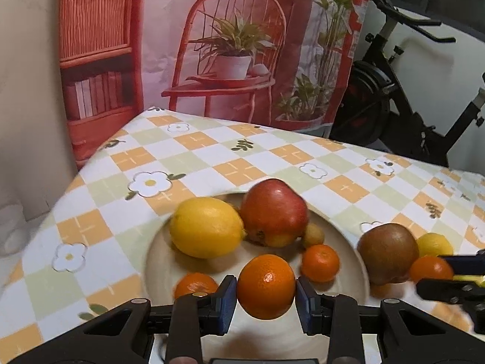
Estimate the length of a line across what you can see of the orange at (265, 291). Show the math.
True size ~ 3.6 cm
Edges: (264, 320), (268, 254)
Apparent size = sqrt((268 - 264)**2 + (320 - 254)**2) = 66 px
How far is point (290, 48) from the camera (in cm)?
89.1
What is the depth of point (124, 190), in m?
0.305
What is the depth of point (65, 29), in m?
0.384
